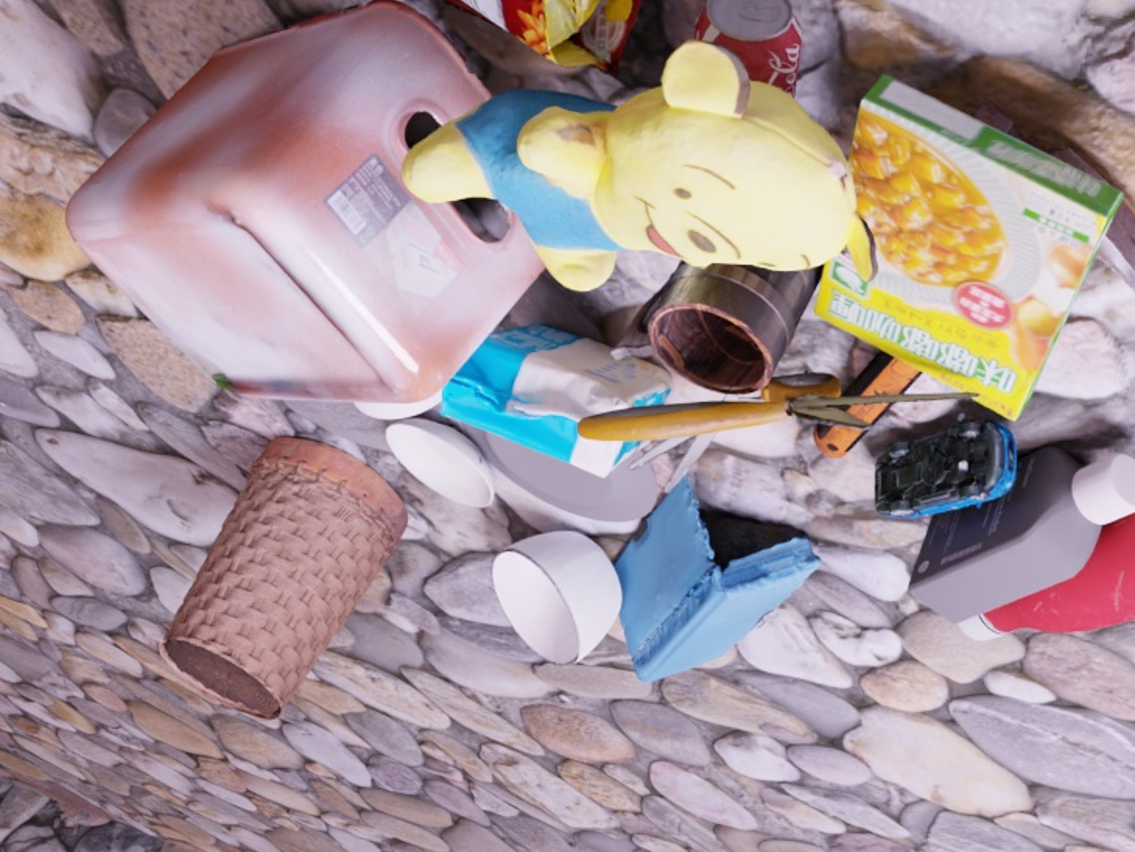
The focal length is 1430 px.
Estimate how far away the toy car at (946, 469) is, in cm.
92.9
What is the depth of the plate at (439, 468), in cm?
118.1
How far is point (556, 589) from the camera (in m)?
1.193
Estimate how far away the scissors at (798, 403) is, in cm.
81.0
